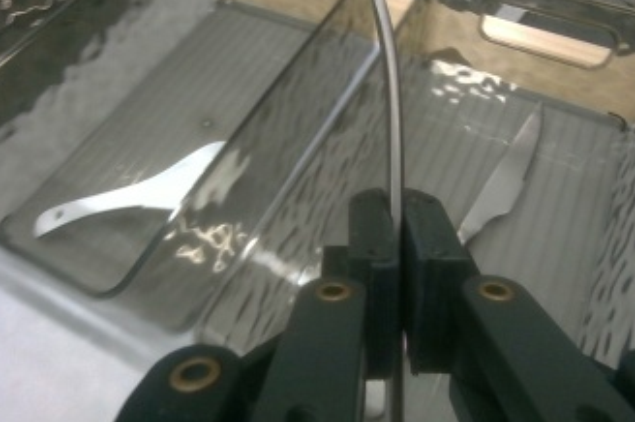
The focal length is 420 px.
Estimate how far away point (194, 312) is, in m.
0.227
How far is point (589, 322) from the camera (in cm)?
21.7
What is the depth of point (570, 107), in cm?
29.7
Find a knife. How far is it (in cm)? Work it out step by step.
Position in the image: (504, 186)
Opposite edges: (491, 171), (519, 188)
Apparent size = √((519 − 491)² + (188 − 171)²) = 33 px
True size ≈ 2.0 cm
Depth = focal length × true size ÷ apparent size = 420 × 2.0 ÷ 33 = 25.5 cm
